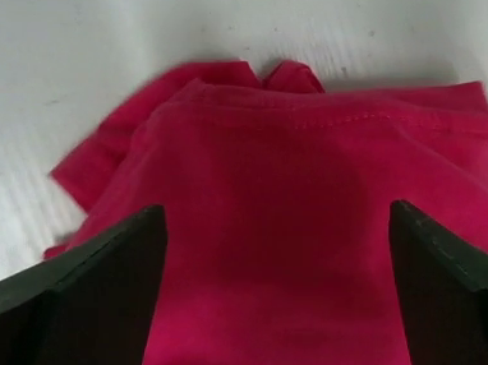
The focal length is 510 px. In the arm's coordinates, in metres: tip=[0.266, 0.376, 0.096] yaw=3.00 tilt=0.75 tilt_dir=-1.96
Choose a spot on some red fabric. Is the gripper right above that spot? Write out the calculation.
Red fabric: pixel (276, 175)
Spot straight below the gripper: (264, 194)
Offset right in the image ≈ 0.004 m
Offset up in the image ≈ 0.007 m
Image right, in the arm's axes = (cos(yaw), sin(yaw)) = (cos(3.00), sin(3.00)) = (-0.990, 0.141)
Image up, in the arm's axes = (-sin(yaw), cos(yaw)) = (-0.141, -0.990)
Move = offset right × image right + offset up × image up = 0.004 × (-0.990, 0.141) + 0.007 × (-0.141, -0.990) = (-0.005, -0.006) m
New position = tip + move = (0.266, 0.376) + (-0.005, -0.006) = (0.261, 0.370) m
Length of the move = √((-0.005)² + (-0.006)²) = 0.008 m
Lined up (within 0.02 m)? 0.008 < 0.02, so yes
